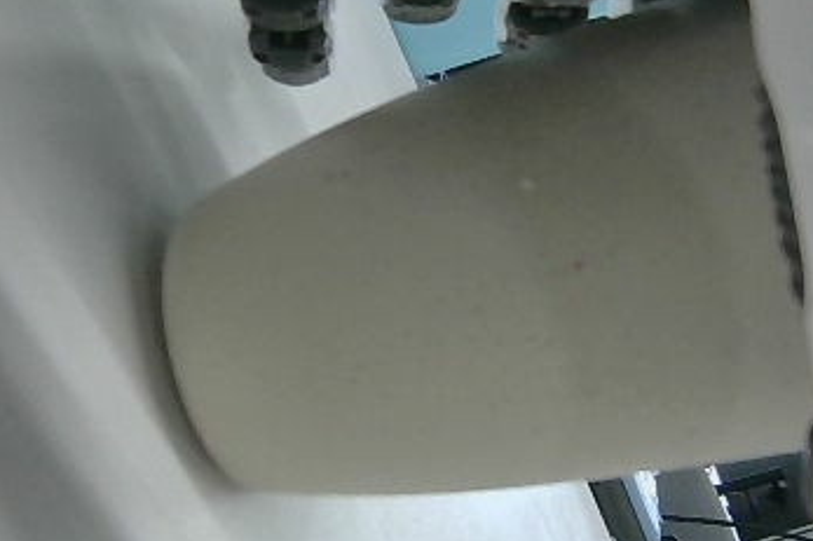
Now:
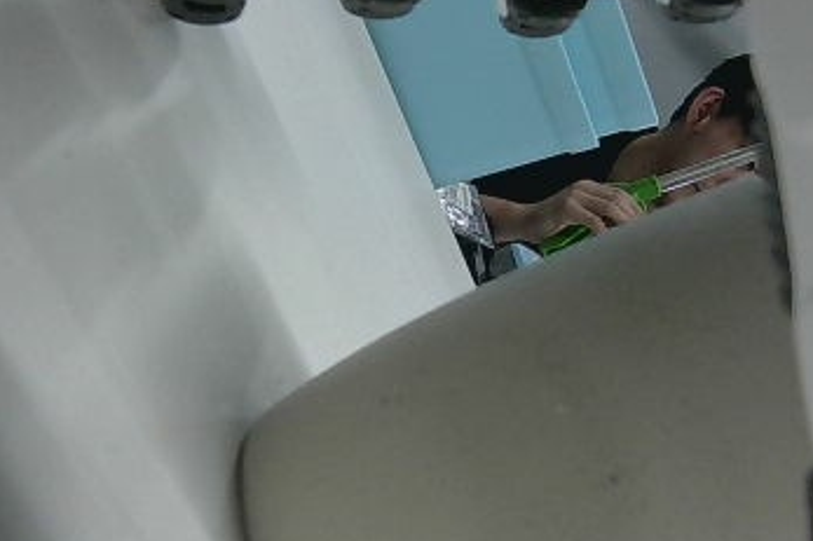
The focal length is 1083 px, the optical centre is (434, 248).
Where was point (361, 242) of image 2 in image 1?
[322, 94]
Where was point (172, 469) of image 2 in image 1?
[52, 237]
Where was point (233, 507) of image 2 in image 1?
[135, 298]
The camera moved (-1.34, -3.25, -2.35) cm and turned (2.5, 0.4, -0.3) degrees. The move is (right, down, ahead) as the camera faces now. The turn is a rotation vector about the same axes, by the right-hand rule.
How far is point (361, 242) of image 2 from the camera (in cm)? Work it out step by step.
Match in image 1: (322, 94)
Lens distortion: small
Corrected for the turn = (322, 94) rotated by (-2.5, -0.4, 0.3) degrees = (316, 141)
Parallax in y = 141 - 242 = -101 px
Pixels from centre = 141 - 248 = -107 px
Depth = (focal length * move down - pixels from centre * move ahead) / parallax = (1083 * (-3.25) - (-107) * (-2.35)) / (-101) = (-3519.75 - 251.45) / (-101) = -3771.2 / (-101) = 37.3 cm
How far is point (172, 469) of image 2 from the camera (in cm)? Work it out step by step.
Match in image 1: (52, 237)
Lens distortion: small
Corrected for the turn = (52, 237) rotated by (-2.5, -0.4, 0.3) degrees = (43, 282)
Parallax in y = 282 - 469 = -187 px
Pixels from centre = 282 - 248 = 34 px
Depth = (focal length * move down - pixels from centre * move ahead) / parallax = (1083 * (-3.25) - 34 * (-2.35)) / (-187) = (-3519.75 - (-79.9)) / (-187) = -3439.85 / (-187) = 18.4 cm
